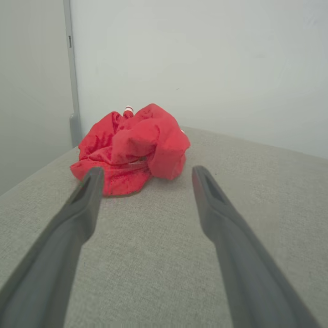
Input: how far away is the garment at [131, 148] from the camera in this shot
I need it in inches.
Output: I'd say 10.8 in.
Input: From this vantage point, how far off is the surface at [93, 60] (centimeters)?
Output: Maybe 74.4 cm.
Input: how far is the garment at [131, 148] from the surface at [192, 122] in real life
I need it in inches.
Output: It's about 18.7 in.
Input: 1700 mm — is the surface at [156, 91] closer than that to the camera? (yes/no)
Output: yes
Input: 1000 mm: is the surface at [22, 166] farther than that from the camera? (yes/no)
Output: no
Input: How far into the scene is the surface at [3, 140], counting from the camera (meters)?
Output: 0.608 m or so.
